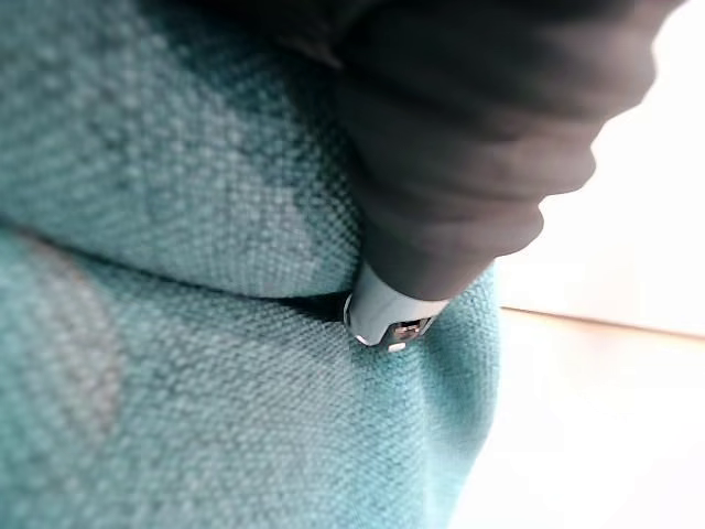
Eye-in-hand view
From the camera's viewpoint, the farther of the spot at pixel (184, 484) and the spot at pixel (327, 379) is the spot at pixel (327, 379).
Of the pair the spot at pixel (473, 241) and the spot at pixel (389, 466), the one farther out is the spot at pixel (389, 466).
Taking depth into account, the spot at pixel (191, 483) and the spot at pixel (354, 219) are 0.06 m apart.
